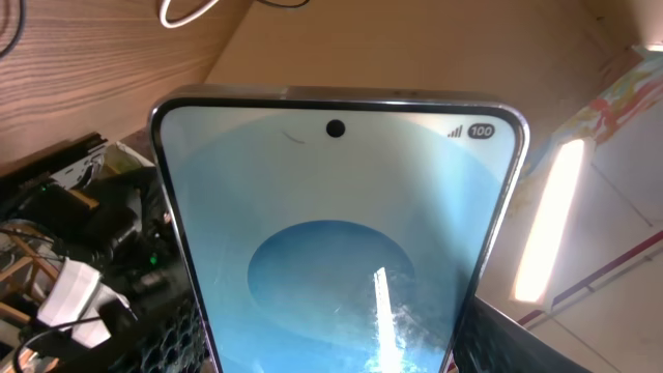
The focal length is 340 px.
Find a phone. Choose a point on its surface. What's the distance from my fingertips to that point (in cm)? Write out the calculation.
Where the fingertips would meet: pixel (328, 306), depth ~ 9.5 cm
Phone: pixel (337, 187), depth ~ 6.7 cm
Forward = object depth - fingertip depth = 6.7 - 9.5 = -2.8 cm
Right of the fingertips ~ 0.2 cm
Down from the fingertips ~ -3.4 cm
Straight-line distance = sqrt(forward**2 + right**2 + down**2) = sqrt((-2.8)**2 + 0.2**2 + (-3.4)**2) = 4.4 cm
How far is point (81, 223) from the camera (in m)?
0.44
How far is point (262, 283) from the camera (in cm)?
8.0
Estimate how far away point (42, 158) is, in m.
0.46
